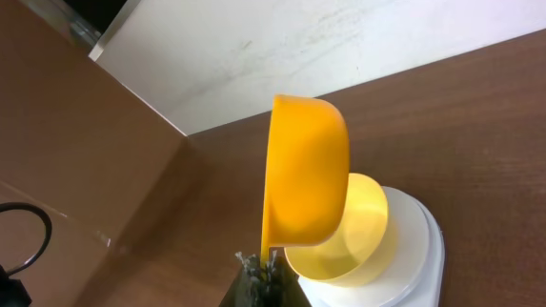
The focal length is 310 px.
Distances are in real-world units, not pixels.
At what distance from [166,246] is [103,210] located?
0.33 m

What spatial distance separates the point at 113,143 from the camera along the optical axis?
0.92m

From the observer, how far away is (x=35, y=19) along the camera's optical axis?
839mm

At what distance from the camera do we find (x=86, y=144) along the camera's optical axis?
0.87 m

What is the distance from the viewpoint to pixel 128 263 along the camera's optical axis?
0.74m

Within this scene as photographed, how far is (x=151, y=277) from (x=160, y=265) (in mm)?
29

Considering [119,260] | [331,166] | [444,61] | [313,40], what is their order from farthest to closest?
[119,260] → [313,40] → [444,61] → [331,166]

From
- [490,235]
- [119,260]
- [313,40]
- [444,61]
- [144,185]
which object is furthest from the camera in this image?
[144,185]

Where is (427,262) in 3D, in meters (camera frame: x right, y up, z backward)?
(0.140, -0.099, -0.278)

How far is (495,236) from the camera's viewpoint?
0.29 m

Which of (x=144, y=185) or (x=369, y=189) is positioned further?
(x=144, y=185)

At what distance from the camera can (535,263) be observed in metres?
0.26

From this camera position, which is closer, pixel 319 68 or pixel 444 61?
pixel 444 61

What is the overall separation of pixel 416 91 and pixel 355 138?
4.63 inches

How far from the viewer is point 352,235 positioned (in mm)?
336

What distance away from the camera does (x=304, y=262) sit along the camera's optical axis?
323mm

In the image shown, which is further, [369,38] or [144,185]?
[144,185]

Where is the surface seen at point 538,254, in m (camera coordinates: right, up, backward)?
(0.223, -0.084, -0.258)

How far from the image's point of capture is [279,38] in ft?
1.95

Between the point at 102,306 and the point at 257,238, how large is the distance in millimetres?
459

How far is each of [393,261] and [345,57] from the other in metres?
0.39

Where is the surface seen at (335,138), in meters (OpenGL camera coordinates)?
(0.021, 0.005, -0.103)

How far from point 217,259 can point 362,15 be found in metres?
0.47
